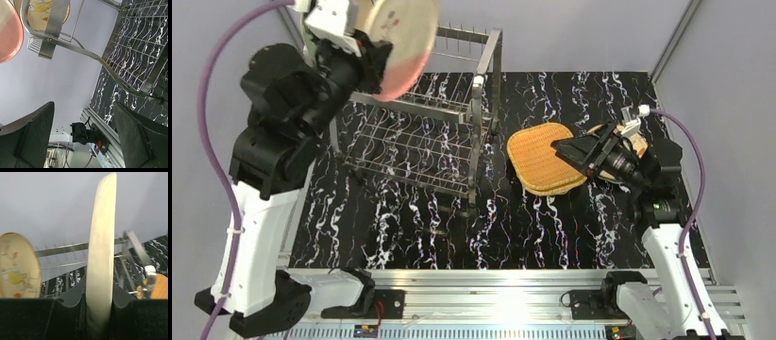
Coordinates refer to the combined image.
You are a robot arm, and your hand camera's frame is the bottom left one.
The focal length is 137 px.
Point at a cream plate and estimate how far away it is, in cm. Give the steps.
Location: (100, 260)
Opposite edges: (88, 255), (114, 256)
Size in the image = √((114 − 88)² + (256 − 255)²) = 26 px
Real size ≈ 1.5 cm
Distance from the camera = focal length × real size ÷ size in the image = 137 × 1.5 ÷ 26 = 7.9 cm
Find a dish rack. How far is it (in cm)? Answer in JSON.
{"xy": [75, 246], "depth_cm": 45.6}
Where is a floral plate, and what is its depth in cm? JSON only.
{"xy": [17, 266], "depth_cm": 32.9}
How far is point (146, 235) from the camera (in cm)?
94.9
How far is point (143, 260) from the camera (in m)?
0.322
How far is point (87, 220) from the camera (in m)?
0.660
